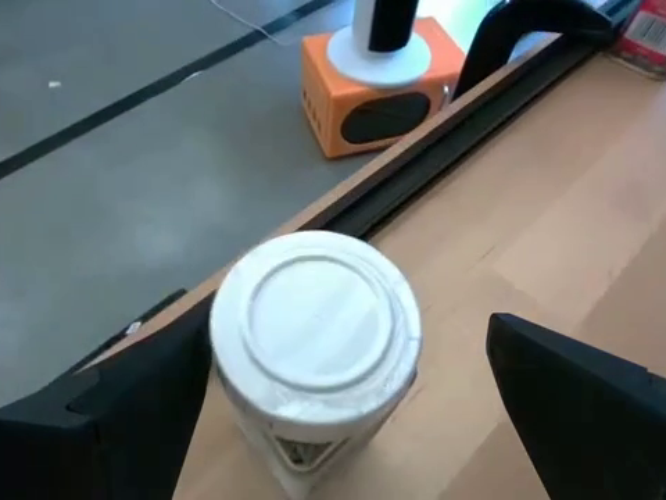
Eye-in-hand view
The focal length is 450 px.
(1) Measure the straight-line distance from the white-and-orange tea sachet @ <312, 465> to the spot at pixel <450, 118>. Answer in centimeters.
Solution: white-and-orange tea sachet not visible
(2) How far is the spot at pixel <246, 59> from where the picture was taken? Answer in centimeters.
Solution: 173.7 cm
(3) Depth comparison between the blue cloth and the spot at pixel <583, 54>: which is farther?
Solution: not found
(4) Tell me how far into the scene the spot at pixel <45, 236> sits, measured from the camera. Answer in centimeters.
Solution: 121.7 cm
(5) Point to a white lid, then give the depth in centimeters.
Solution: <314, 327>, 9.2 cm
